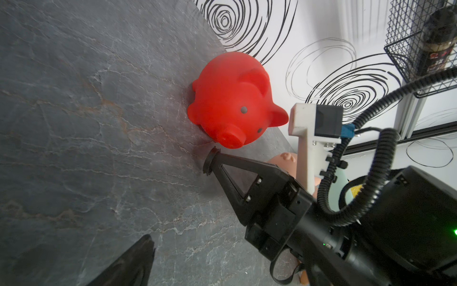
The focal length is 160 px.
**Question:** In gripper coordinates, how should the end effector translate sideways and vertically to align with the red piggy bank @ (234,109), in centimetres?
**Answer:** right: 0.7 cm, then up: 4.2 cm

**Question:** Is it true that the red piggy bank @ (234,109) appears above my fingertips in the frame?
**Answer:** yes

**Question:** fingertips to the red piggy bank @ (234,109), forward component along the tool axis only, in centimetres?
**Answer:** 10.5 cm

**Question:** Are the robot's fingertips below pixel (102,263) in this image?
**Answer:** no

